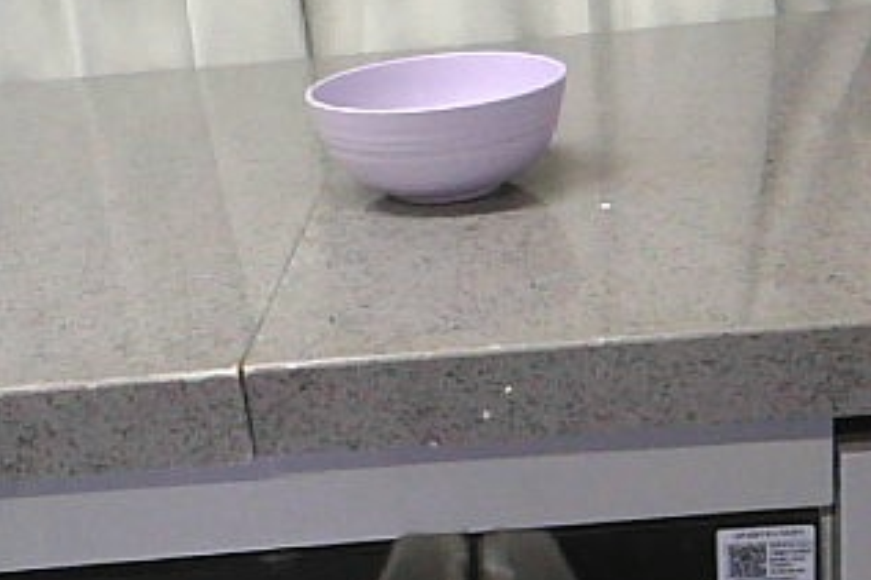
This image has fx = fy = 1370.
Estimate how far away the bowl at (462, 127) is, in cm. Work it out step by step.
Actual span: about 11.6 cm
Endpoints: (317, 127), (553, 127)
Span in pixels = 553 - 317 = 236 px
Distance = focal length * actual span / span in pixels = 1370 * 11.6 / 236 = 67.3 cm
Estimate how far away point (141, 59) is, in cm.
112.6
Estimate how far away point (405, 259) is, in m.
0.615
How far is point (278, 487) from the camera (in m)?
0.549
